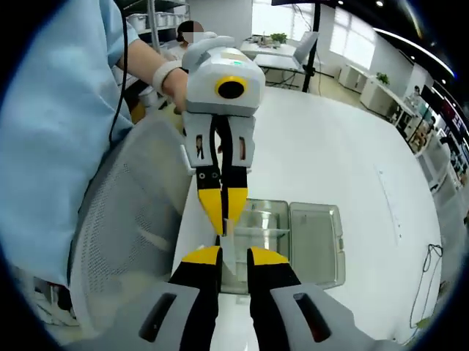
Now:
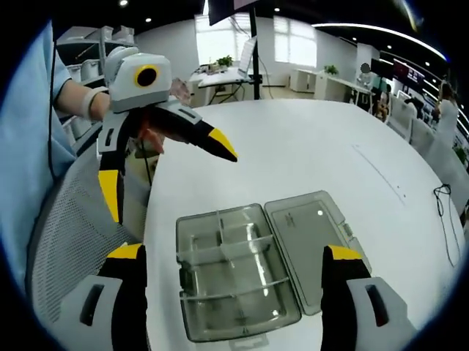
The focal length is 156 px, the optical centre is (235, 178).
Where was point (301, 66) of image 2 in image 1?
[354, 64]
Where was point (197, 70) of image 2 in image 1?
[249, 39]
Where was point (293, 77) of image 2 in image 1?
[344, 72]
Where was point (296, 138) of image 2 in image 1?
[331, 147]
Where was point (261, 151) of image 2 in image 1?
[299, 152]
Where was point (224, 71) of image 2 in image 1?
[277, 47]
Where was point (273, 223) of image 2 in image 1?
[292, 219]
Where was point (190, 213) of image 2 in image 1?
hidden
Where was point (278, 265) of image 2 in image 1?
[285, 250]
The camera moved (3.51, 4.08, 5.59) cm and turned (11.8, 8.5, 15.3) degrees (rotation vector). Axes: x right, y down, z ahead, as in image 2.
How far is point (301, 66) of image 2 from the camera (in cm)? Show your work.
In image 1: (354, 64)
Lens distortion: too large to triangulate
Depth ≈ 349.4 cm
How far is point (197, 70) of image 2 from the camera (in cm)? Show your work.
In image 1: (249, 39)
Lens distortion: too large to triangulate
Depth ≈ 294.2 cm
